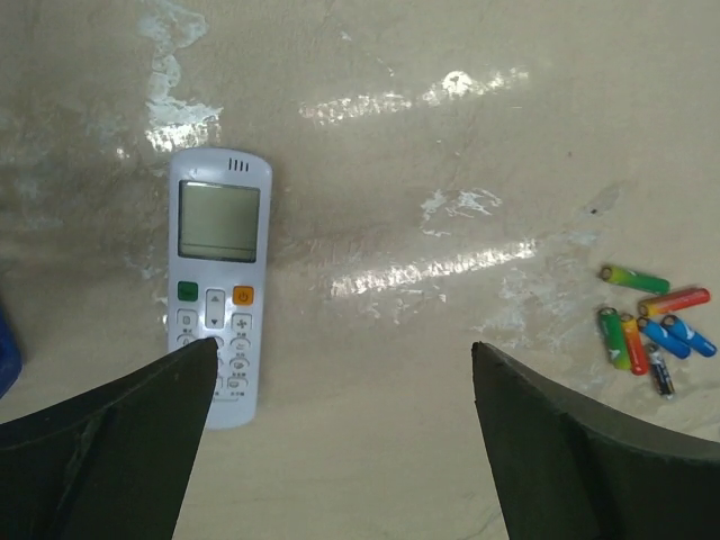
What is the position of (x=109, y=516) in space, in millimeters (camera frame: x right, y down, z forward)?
(-50, 48, 85)

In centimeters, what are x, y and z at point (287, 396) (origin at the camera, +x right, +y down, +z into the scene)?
(-4.7, 7.3, 25.9)

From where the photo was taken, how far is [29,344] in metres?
0.228

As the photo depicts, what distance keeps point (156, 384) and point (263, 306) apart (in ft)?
0.451

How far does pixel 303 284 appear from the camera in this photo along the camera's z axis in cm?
24.0

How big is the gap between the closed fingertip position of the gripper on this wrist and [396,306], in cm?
10.7

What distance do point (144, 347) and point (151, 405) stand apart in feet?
0.508

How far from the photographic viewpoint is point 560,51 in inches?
8.78

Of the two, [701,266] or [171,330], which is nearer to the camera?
[171,330]

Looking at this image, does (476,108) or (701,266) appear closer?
(476,108)

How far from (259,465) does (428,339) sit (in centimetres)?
13.1

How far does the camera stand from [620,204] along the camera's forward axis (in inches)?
9.99

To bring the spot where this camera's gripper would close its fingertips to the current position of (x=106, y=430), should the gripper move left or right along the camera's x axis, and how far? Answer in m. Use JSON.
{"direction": "left", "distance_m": 0.042}

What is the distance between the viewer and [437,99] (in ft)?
0.726

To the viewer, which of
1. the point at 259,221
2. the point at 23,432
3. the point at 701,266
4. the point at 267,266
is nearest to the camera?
the point at 23,432

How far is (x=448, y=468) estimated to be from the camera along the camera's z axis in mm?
293

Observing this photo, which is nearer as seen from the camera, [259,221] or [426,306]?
[259,221]

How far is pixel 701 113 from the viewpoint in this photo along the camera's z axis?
244 millimetres

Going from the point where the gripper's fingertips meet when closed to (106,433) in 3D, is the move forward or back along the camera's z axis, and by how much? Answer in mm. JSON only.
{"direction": "back", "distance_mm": 65}

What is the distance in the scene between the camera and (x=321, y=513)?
28.9 cm

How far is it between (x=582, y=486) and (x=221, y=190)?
0.588 ft

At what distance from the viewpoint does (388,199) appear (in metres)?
0.233

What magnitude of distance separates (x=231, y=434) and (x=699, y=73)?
335mm

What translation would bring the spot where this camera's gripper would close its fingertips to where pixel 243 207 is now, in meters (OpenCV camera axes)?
(-0.049, -0.055, 0.055)

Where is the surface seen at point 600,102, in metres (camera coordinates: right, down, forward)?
(0.126, -0.092, 0.234)

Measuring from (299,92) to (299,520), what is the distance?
0.262 meters

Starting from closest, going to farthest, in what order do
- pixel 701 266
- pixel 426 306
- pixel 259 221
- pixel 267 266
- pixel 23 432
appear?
pixel 23 432
pixel 259 221
pixel 267 266
pixel 426 306
pixel 701 266
